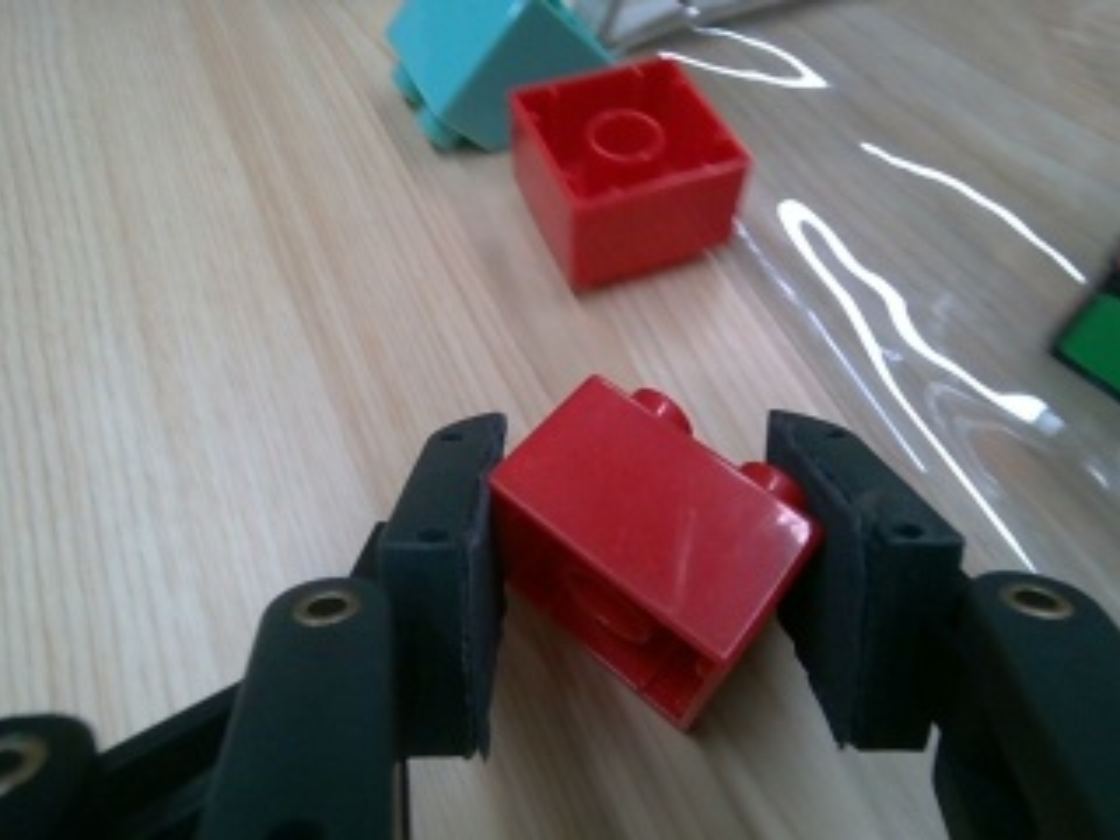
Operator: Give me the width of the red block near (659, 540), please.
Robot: 0.029 m or so.
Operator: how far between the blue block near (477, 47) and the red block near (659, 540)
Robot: The distance is about 0.107 m.
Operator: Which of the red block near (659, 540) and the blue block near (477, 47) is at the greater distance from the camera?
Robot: It's the blue block.
